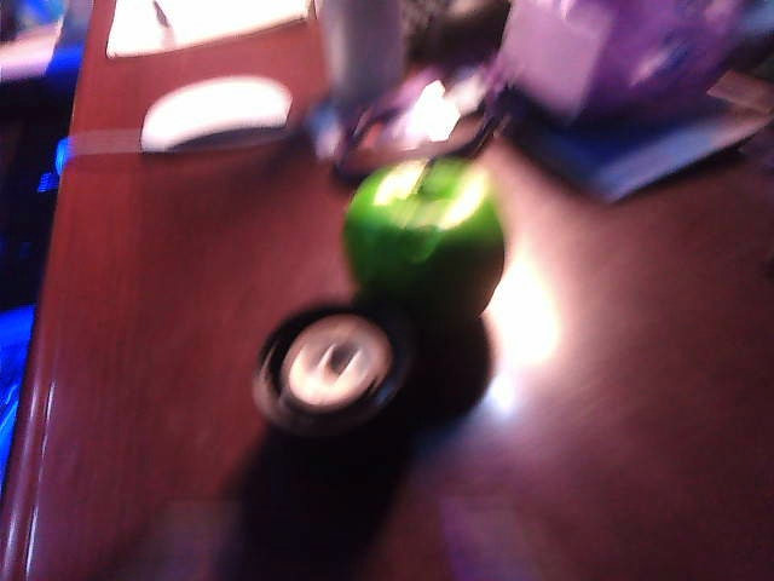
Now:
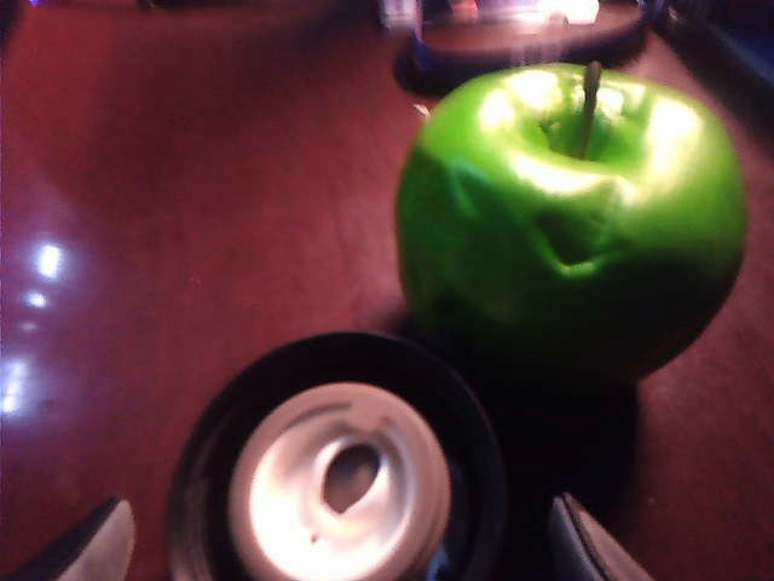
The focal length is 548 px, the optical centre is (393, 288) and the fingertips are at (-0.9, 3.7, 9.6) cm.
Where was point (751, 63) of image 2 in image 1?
[538, 153]
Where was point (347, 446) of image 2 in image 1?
[337, 347]
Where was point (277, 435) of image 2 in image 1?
[303, 344]
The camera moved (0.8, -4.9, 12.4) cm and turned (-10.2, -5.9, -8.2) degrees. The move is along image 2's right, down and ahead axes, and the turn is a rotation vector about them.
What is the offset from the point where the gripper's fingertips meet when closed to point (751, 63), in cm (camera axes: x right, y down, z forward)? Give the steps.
Same point in image 1: (538, 153)
Lens distortion: small
With the camera's turn undone = (538, 153) rotated by (10.2, 5.9, 8.2) degrees = (638, 66)
Disparity in x = 638 − 751 = -113 px
Pixels from centre = 638 − 393 = 245 px
Depth = (focal length × move right − pixels from centre × move ahead) / disparity = (548 × 0.8 − 245 × 12.4) / (-113) = (438.4 − 3038) / (-113) = -2599.6 / (-113) = 23.0 cm
Right of the camera = (x − centre x) × depth / focal length = (751 − 393) × 23.0 / 548 = 15.0 cm
Down from the camera = (y − centre y) × depth / focal length = (63 − 288) × 23.0 / 548 = -9.4 cm
Offset = (right, down, depth) − fingertips = (15.0, -9.4, 23.0) − (-0.9, 3.7, 9.6) = (15.9, -13.1, 13.4) cm
Between the fingers? no
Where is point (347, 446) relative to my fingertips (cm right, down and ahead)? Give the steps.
Same point in image 1: (337, 347)
Lens distortion: small
With the camera's turn undone = (337, 347) rotated by (10.2, 5.9, 8.2) degrees = (393, 245)
Disparity in y = 245 − 446 = -201 px
Pixels from centre = 245 − 288 = -43 px
Depth = (focal length × move down − pixels from centre × move ahead) / disparity = (548 × (-4.9) − (-43) × 12.4) / (-201) = (-2685.2 − (-533.2)) / (-201) = -2152 / (-201) = 10.7 cm
Right of the camera = (x − centre x) × depth / focal length = (347 − 393) × 10.7 / 548 = -0.9 cm
Down from the camera = (y − centre y) × depth / focal length = (446 − 288) × 10.7 / 548 = 3.1 cm
Offset = (right, down, depth) − fingertips = (-0.9, 3.1, 10.7) − (-0.9, 3.7, 9.6) = (0.0, -0.6, 1.1) cm
Between the fingers? maybe
